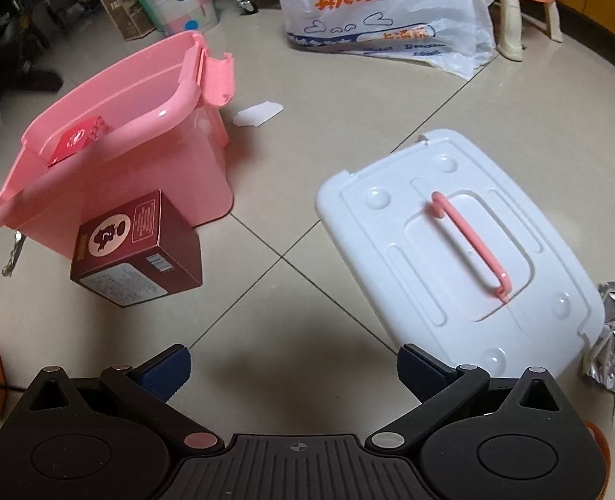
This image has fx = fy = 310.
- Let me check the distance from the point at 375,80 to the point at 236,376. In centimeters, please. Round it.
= 42
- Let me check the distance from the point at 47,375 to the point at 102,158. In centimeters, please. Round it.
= 18
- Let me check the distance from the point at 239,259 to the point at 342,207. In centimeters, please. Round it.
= 11
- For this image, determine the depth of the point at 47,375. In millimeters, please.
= 66
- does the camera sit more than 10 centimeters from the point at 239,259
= Yes.
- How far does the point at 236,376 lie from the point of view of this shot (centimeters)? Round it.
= 25
